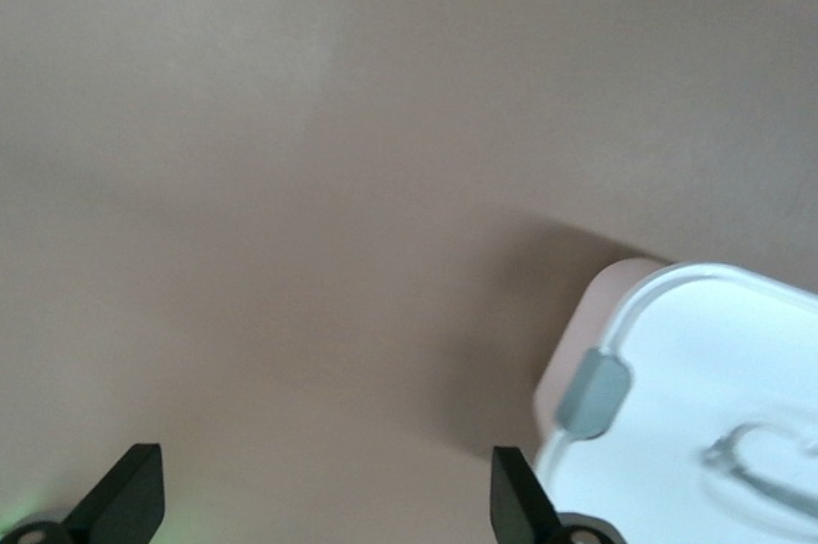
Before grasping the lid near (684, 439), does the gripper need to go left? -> No
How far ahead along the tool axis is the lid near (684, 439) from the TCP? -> 9.2 in
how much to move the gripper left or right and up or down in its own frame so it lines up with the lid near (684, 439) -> Right: 9.7 in, down: 3.4 in
